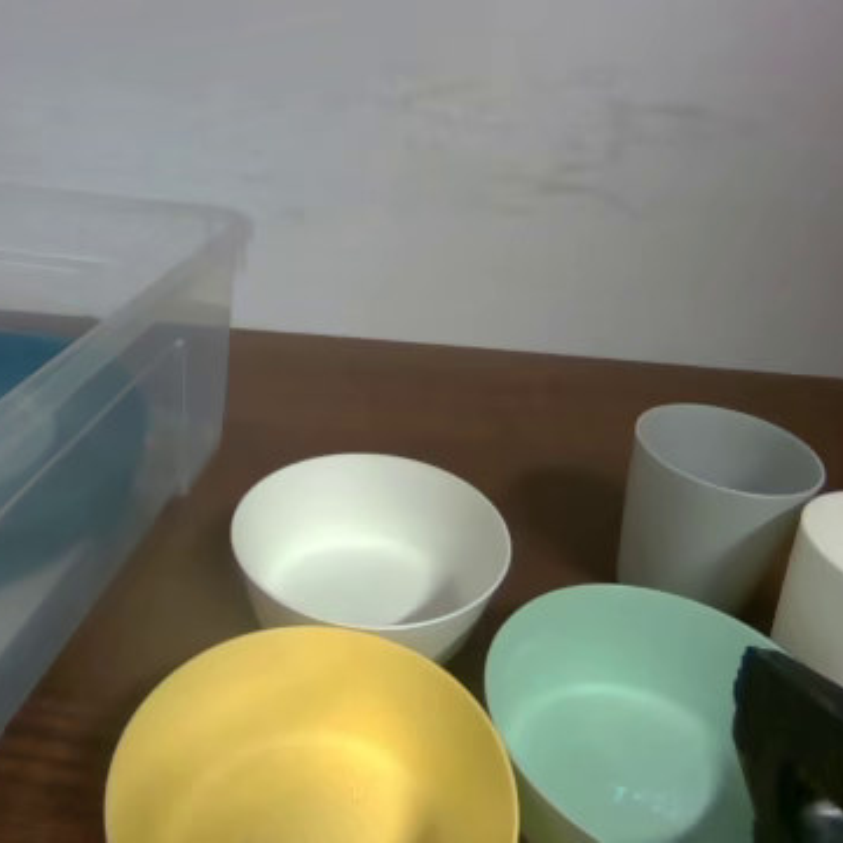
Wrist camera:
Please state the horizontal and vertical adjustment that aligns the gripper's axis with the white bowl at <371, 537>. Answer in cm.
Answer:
Go 1.6 cm right and 14.1 cm down.
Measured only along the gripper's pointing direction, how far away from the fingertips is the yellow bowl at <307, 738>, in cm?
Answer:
Approx. 13.3 cm.
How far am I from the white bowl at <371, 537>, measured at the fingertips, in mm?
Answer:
287 mm from the fingertips.
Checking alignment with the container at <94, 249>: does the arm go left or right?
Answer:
Confirmed: left.
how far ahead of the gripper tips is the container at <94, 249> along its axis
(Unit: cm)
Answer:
Approx. 36.8 cm.
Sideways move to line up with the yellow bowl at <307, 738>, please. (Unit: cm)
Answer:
It's 1.1 cm left.
